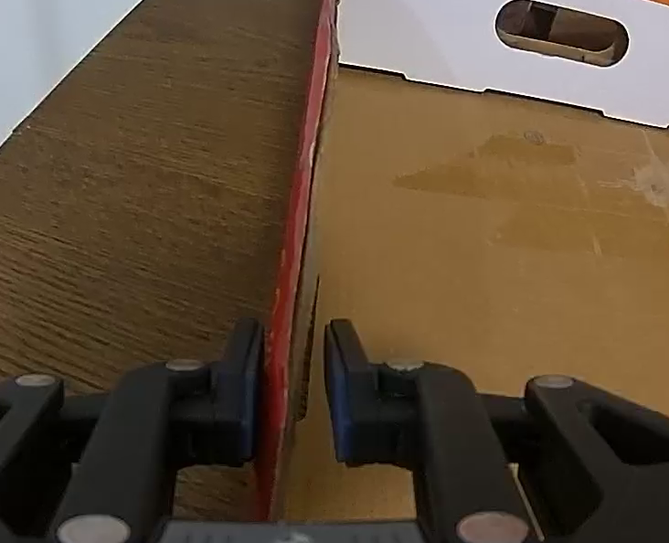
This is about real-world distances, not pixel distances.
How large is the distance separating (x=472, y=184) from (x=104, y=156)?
14.8 cm

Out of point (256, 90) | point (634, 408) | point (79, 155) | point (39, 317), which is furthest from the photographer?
point (256, 90)

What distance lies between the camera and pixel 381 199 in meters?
0.260

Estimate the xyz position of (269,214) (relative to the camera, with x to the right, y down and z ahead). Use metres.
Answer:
(-0.024, -0.021, 0.249)

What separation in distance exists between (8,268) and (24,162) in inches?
2.11

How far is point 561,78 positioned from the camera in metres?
0.307

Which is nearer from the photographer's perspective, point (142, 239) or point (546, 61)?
point (142, 239)

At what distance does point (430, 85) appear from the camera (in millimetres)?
312

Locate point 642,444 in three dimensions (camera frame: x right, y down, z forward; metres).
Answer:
(0.041, 0.024, 0.084)

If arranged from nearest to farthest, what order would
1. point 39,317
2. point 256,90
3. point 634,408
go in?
point 634,408
point 39,317
point 256,90

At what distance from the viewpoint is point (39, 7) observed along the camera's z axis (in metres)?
0.522

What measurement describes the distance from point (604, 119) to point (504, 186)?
3.41 inches

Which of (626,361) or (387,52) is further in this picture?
(387,52)

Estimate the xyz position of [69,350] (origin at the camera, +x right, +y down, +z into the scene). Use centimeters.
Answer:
(-8.2, 2.7, 20.2)

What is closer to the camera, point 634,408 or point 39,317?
point 634,408

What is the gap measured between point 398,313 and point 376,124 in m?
0.097

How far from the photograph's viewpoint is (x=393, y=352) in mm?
219

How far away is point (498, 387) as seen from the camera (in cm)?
21.5

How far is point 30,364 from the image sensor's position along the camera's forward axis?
0.197 m

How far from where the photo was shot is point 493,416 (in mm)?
96

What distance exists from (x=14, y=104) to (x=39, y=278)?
0.489 meters

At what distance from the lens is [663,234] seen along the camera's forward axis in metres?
0.271
